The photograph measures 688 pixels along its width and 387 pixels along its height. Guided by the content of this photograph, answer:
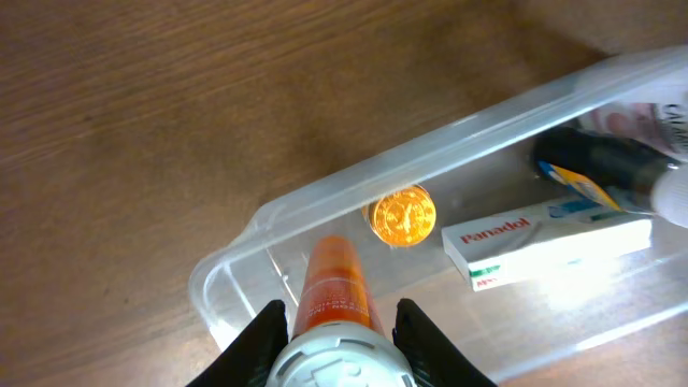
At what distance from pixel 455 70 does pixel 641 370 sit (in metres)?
0.34

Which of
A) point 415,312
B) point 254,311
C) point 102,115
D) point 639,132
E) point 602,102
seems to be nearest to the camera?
point 415,312

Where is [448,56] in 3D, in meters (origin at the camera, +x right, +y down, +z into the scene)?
(0.071, -0.095, 0.238)

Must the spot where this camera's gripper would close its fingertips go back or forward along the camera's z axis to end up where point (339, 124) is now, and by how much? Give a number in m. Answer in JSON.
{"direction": "forward", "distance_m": 0.152}

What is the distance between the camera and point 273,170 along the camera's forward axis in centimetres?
25.4

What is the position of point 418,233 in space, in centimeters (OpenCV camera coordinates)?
(4.5, 2.4, 21.3)

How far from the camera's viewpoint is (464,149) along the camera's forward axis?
15.6 centimetres

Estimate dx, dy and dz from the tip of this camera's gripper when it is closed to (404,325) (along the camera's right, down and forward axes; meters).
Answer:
(0.015, -0.003, -0.013)

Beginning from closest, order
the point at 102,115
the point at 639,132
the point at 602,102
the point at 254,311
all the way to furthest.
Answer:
the point at 602,102 < the point at 639,132 < the point at 102,115 < the point at 254,311

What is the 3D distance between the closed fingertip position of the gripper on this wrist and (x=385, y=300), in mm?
206

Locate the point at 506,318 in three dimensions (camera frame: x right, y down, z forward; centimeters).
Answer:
(14.1, 10.8, 30.3)

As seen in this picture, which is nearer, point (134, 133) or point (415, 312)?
point (415, 312)

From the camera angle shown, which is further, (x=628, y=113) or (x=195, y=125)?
(x=195, y=125)

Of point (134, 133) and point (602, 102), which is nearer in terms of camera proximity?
point (602, 102)

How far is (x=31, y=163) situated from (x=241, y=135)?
0.15 metres

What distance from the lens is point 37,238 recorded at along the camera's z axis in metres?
0.26

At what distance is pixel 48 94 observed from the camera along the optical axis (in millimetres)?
232

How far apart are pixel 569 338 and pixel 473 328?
92mm

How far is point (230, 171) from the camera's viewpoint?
25.3cm

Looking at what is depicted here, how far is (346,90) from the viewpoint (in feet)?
0.79

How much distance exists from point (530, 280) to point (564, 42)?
18.6 centimetres

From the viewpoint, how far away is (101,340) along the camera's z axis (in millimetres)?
287

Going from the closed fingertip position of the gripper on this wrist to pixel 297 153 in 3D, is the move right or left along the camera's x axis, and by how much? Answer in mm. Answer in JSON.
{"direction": "left", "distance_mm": 34}

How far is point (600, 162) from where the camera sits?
19.4 cm

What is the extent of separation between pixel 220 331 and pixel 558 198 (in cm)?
24.9

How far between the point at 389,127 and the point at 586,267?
0.21 m

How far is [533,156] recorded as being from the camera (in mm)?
255
